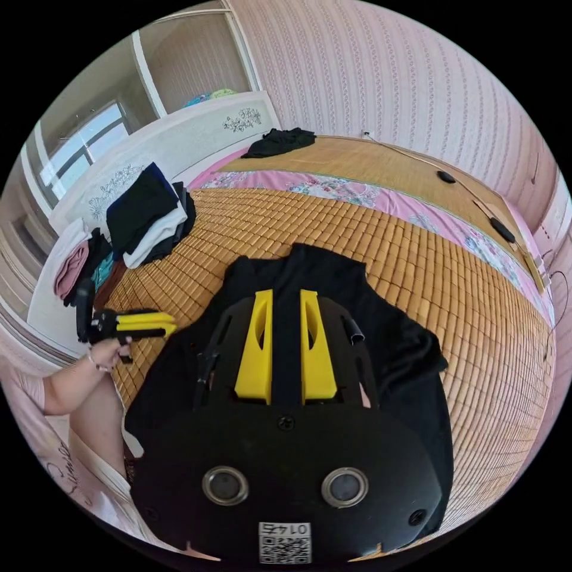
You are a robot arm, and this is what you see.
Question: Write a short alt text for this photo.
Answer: Gripper over a black garment on a woven mat

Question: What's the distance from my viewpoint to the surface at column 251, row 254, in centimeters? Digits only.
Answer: 45.7

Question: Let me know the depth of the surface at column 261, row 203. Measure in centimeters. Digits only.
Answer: 59.8

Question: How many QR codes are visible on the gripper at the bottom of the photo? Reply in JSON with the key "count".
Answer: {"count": 1}

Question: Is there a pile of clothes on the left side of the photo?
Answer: Yes, there is.

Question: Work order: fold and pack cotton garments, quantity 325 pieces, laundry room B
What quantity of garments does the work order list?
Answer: 325 pieces

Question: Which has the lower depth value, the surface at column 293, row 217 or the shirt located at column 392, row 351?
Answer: shirt located at column 392, row 351

